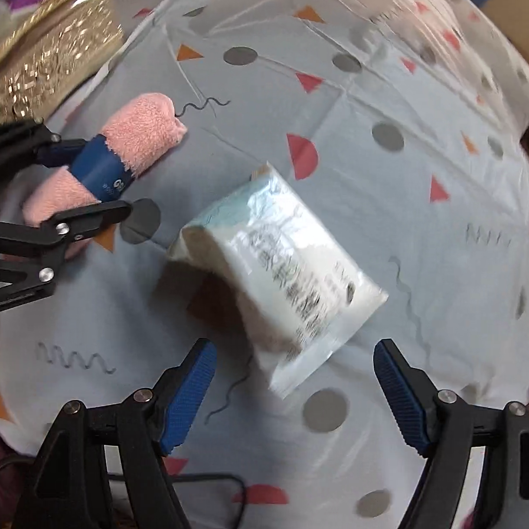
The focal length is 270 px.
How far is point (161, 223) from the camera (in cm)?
14.5
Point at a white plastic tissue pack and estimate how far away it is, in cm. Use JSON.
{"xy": [274, 270], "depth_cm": 11.9}
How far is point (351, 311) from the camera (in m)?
0.136
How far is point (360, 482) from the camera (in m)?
0.142
